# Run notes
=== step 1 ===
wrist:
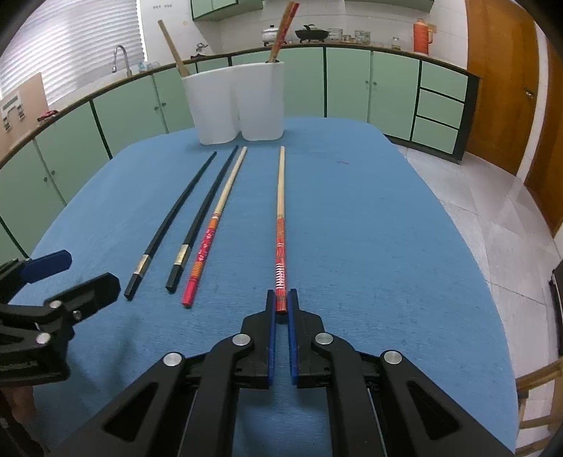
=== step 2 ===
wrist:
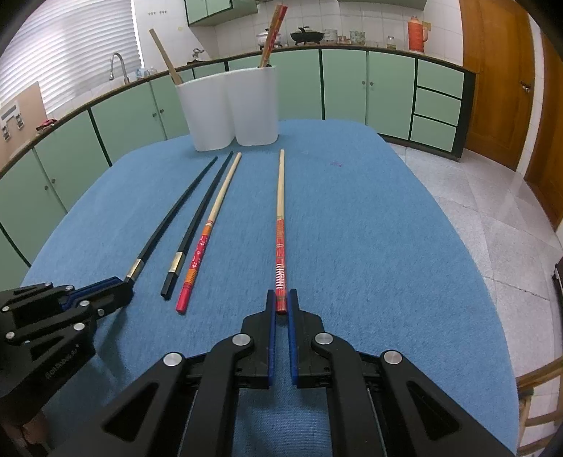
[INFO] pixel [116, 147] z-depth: 111.4cm
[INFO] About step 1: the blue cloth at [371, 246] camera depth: 16.1cm
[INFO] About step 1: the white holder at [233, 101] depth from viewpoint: 28.8cm
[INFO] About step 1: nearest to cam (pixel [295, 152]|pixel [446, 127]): pixel [295, 152]
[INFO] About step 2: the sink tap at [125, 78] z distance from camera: 120.2cm
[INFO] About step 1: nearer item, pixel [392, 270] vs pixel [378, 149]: pixel [392, 270]
